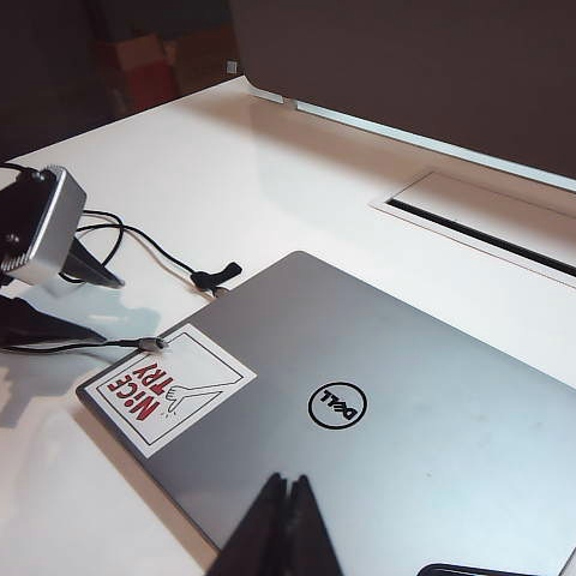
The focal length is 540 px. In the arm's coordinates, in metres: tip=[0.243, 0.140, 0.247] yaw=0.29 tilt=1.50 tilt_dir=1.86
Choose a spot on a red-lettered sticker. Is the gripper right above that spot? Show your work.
Red-lettered sticker: pixel (163, 390)
Spot straight below the gripper: below the image
Gap right in the image ≈ -0.129 m
Gap up in the image ≈ 0.217 m
Image right, in the arm's axes = (cos(yaw), sin(yaw)) = (cos(0.29), sin(0.29)) = (0.958, 0.286)
Image up, in the arm's axes = (-sin(yaw), cos(yaw)) = (-0.286, 0.958)
Move = gap right × image right + gap up × image up = -0.129 × (0.958, 0.286) + 0.217 × (-0.286, 0.958) = (-0.186, 0.171) m
Goal = tip + move = (0.243, 0.140) + (-0.186, 0.171) = (0.057, 0.311) m
Length of the move = √((-0.186)² + 0.171²) = 0.253 m
Lined up (within 0.02 m)? 0.253 ≥ 0.02, so no
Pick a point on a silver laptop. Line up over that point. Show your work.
Silver laptop: pixel (444, 453)
Spot straight below the gripper: below the image
Gap right in the image ≈ 0.063 m
Gap up in the image ≈ 0.159 m
Image right, in the arm's axes = (cos(yaw), sin(yaw)) = (cos(0.29), sin(0.29)) = (0.958, 0.286)
Image up, in the arm's axes = (-sin(yaw), cos(yaw)) = (-0.286, 0.958)
Move = gap right × image right + gap up × image up = 0.063 × (0.958, 0.286) + 0.159 × (-0.286, 0.958) = (0.015, 0.170) m
Goal = tip + move = (0.243, 0.140) + (0.015, 0.170) = (0.258, 0.310) m
Length of the move = √(0.015² + 0.170²) = 0.171 m
Lined up before moving (within 0.02 m)? 0.171 ≥ 0.02, so no
